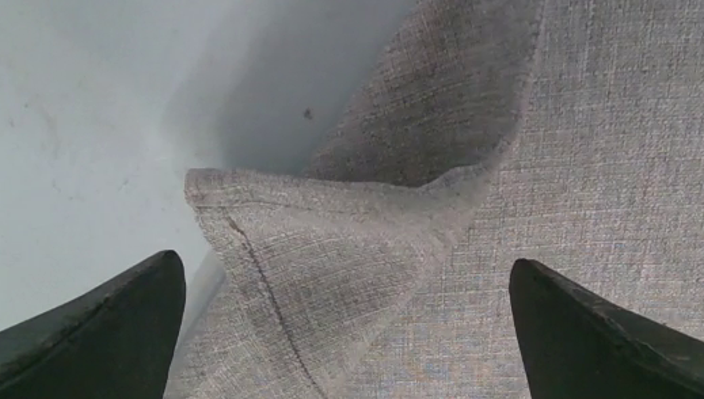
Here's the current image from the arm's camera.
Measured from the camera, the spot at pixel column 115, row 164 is 6.7 inches away.
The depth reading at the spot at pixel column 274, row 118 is 6.4 inches.
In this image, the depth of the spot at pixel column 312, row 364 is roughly 7.2 inches.
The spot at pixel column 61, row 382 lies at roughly 3.5 inches from the camera.
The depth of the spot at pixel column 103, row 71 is 6.2 inches.
